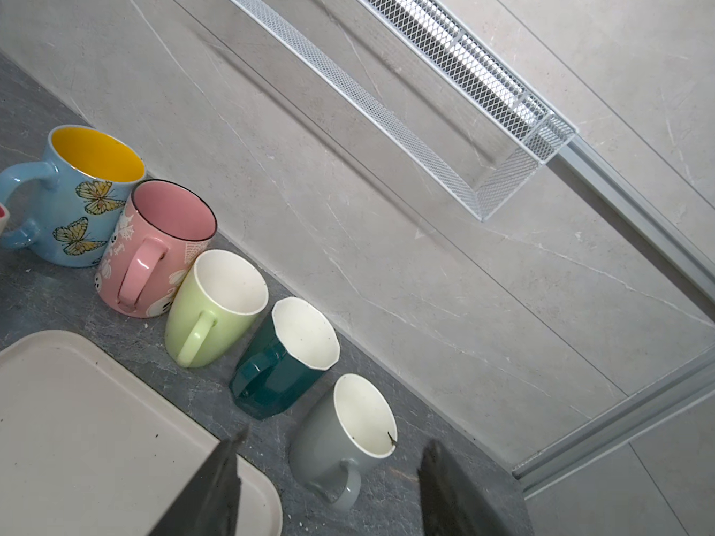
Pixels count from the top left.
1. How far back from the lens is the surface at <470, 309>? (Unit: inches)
24.0 in
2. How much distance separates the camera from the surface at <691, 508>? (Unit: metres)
0.523 m
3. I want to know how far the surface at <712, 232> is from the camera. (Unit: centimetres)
52.4 cm
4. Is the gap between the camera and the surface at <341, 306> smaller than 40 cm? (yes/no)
no
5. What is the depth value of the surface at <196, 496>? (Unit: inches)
2.9 in
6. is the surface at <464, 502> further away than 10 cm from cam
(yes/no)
no
